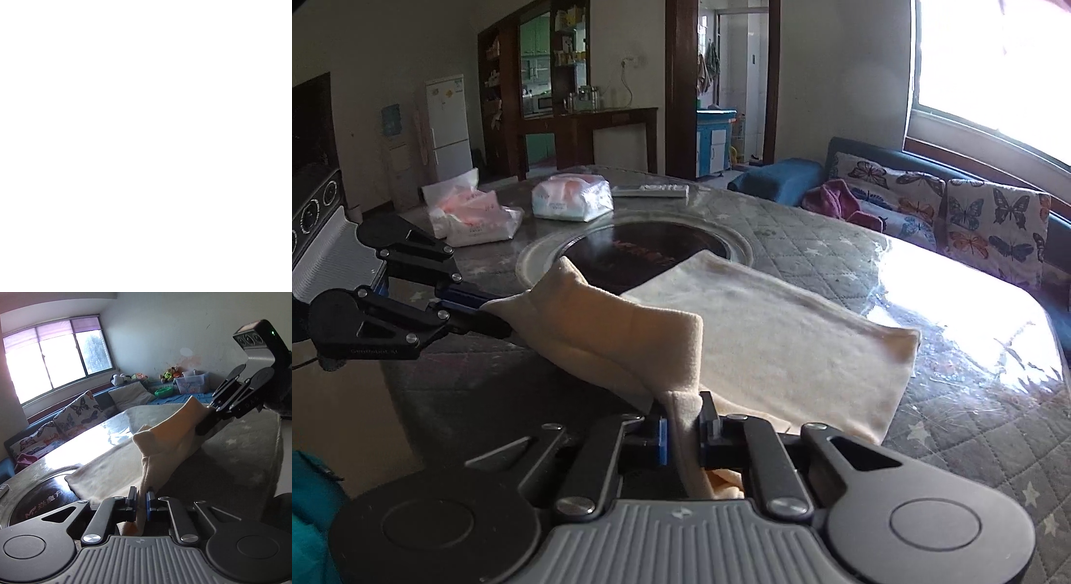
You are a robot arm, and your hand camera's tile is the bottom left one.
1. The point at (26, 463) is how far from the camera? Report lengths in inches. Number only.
46.2
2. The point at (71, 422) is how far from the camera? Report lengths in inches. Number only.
71.0
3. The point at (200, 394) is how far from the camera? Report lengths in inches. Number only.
77.4
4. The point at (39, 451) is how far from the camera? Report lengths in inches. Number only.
57.1
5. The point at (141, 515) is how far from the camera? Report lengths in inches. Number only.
5.6
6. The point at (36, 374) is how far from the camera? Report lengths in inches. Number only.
85.4
